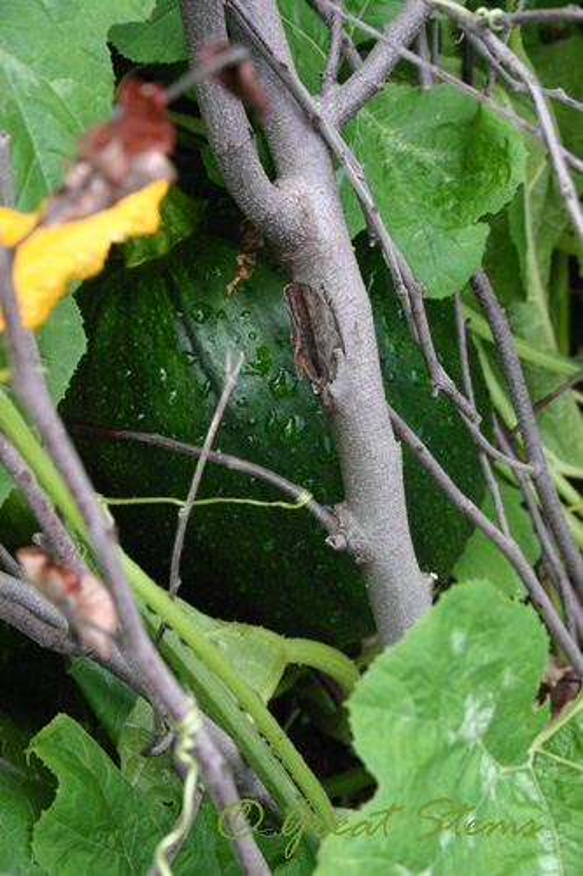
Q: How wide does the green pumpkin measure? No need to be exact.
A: 272 mm.
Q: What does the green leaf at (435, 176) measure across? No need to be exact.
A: 142 mm.
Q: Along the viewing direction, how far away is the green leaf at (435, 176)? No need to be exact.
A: 981 mm.
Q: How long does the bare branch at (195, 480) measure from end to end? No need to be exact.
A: 157 mm.
